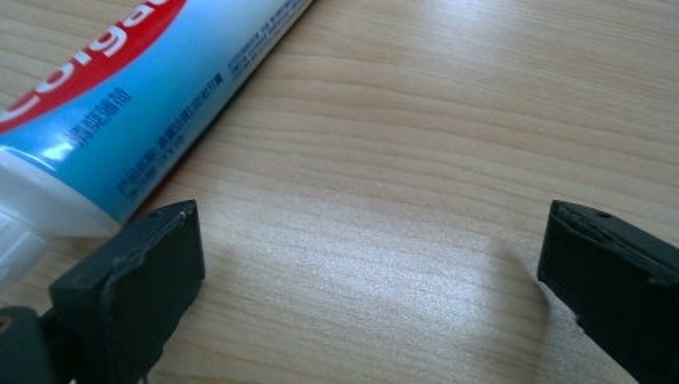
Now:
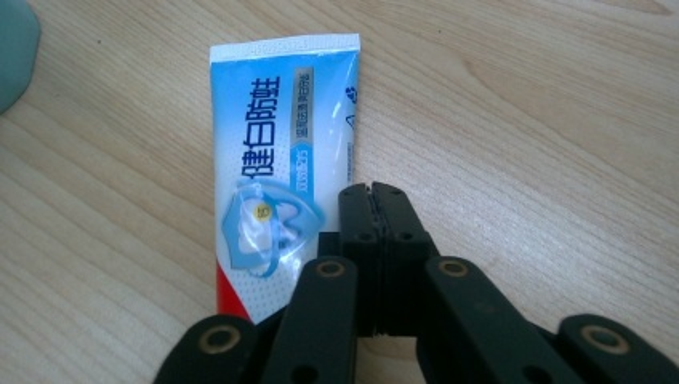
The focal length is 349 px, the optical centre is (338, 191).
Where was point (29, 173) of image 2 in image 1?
out of view
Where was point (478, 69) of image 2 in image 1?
out of view
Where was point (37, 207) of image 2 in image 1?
out of view
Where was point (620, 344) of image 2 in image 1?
on the gripper
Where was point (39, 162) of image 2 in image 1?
out of view
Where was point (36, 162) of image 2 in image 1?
out of view
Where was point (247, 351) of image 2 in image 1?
on the gripper
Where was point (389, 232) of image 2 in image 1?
on the gripper
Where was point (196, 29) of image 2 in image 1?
out of view
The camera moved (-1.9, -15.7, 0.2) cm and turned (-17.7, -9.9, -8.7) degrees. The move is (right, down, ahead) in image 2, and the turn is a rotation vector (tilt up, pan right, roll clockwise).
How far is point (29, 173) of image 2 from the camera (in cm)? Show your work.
In image 1: out of view, so can't triangulate
Depth ≈ 14.8 cm
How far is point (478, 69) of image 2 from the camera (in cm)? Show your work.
In image 1: out of view, so can't triangulate
Depth ≈ 13.3 cm
